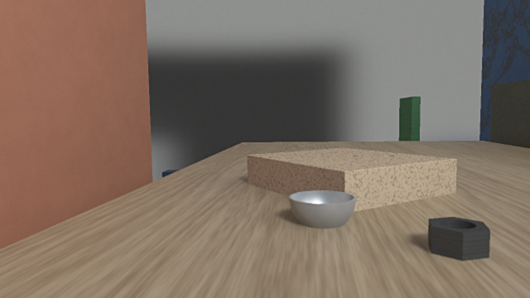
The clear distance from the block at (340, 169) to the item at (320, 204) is 10 millimetres.
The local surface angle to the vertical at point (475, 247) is 0°.
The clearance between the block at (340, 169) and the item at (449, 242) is 92 millimetres.
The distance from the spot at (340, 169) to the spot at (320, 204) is 75 millimetres.
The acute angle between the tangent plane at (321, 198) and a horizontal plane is 78°.
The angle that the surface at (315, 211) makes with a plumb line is 11°.
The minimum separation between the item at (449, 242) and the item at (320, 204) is 57 millimetres.
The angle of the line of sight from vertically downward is 85°.
